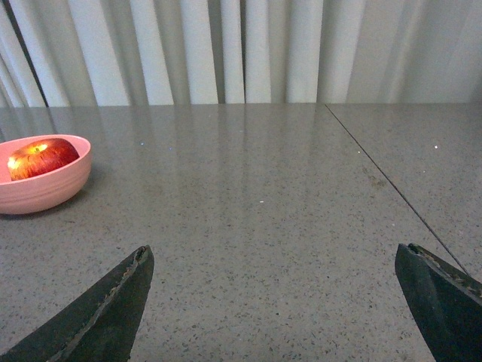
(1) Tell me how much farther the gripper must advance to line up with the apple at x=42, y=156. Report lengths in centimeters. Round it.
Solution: About 23 centimeters
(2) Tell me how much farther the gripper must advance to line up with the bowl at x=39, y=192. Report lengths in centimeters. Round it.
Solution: About 18 centimeters
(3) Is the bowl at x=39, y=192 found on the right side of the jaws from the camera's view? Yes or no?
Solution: No
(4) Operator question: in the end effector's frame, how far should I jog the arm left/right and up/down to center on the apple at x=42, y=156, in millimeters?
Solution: 230 millimeters to the left, then 69 millimeters down
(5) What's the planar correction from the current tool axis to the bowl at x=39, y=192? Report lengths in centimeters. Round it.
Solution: 21 centimeters to the left, then 9 centimeters down
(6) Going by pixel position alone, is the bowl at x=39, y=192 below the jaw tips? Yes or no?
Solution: No
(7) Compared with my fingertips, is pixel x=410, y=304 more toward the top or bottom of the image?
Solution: Bottom
